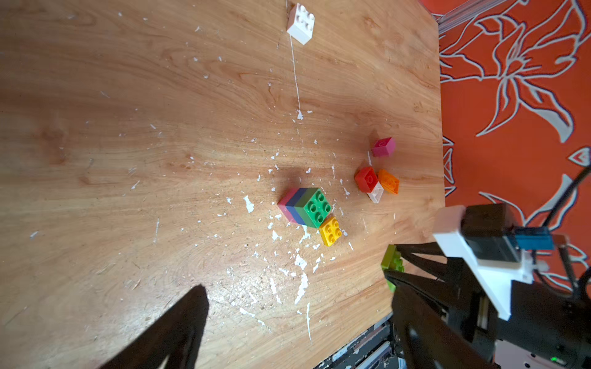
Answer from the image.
Question: Would it be wrong to say the gripper is to the right of the pink brick at (384, 146) in the wrist camera image?
Answer: yes

Question: Going from the top of the image toward the bottom, which do you get to later: the small yellow lego brick at (331, 232) or the pink brick at (384, 146)?
Answer: the small yellow lego brick

Question: If fog creeps into the image from the bottom edge, which of the pink brick at (384, 146) or the green brick at (312, 206) is swallowed first?
Answer: the green brick

